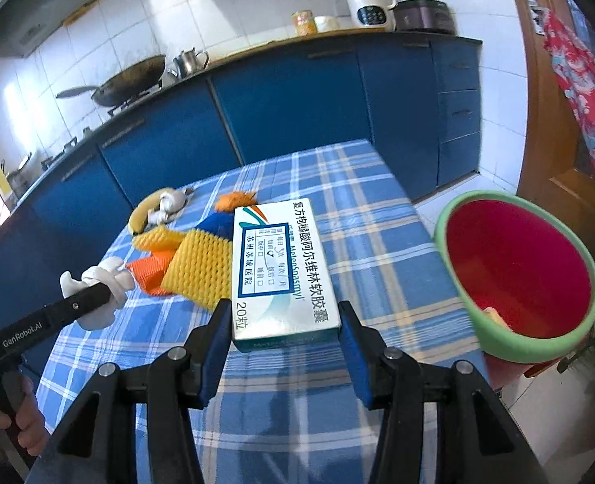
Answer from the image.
From the camera's viewpoint, the closer of point (x=76, y=259) and point (x=353, y=407) is point (x=353, y=407).
Along the camera's viewing axis, point (x=348, y=111) is 0.733 m out.
The camera sees point (x=137, y=299) at a depth of 0.275 m.
The estimated depth of point (x=81, y=225) from the camera is 0.610 m.
Point (x=277, y=307) appears at a camera distance of 0.112 m.
The photo places point (x=316, y=272) at a depth of 0.123 m.
